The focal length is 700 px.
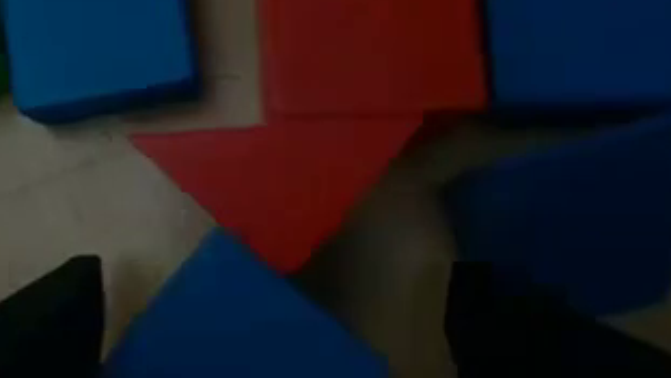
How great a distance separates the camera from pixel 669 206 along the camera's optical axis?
0.352 ft

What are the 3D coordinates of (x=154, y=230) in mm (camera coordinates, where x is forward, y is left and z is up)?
(119, 32, -7)

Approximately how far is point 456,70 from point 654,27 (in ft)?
0.105

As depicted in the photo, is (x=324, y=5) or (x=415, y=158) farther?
(x=415, y=158)

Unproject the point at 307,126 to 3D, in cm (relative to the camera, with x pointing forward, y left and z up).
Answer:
(9.6, 0.4, 0.9)

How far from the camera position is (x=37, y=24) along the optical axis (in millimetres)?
105

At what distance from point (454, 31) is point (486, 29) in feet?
0.038

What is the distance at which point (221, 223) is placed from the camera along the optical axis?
95 millimetres

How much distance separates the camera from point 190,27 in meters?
0.122

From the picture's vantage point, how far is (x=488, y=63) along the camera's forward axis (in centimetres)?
10.7

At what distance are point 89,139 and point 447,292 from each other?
66 millimetres

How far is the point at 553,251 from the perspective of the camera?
109mm

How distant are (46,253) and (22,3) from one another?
4.3cm

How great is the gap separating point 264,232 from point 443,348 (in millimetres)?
44

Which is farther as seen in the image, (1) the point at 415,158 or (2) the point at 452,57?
(1) the point at 415,158

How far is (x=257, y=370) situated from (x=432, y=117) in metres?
0.043

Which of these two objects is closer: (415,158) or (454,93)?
(454,93)

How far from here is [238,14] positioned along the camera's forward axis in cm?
12.3

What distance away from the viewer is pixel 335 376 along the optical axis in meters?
0.093

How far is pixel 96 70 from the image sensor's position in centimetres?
10.6

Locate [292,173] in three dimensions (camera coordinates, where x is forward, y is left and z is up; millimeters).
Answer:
(96, 6, 2)
